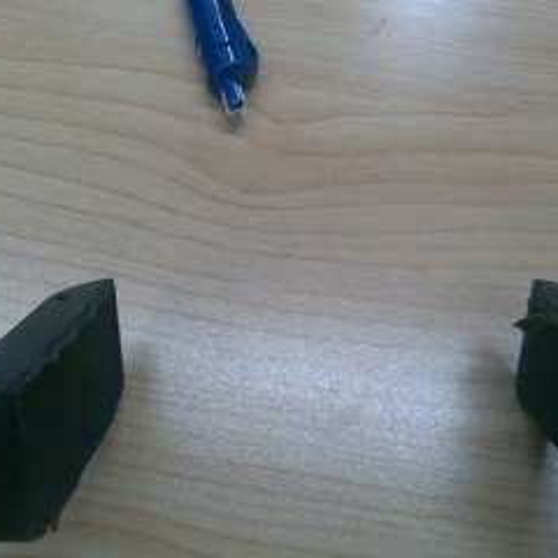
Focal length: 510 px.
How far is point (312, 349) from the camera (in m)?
0.107
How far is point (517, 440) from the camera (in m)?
0.099
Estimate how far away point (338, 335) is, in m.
0.109
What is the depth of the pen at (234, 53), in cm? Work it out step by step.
Physical span ≈ 1.6 cm
Edges: (200, 62), (254, 48)
Apparent span = √((254 - 200)² + (62 - 48)²) = 56 px
Depth = focal length · physical span / apparent span = 510 · 1.6 / 56 = 14.6 cm
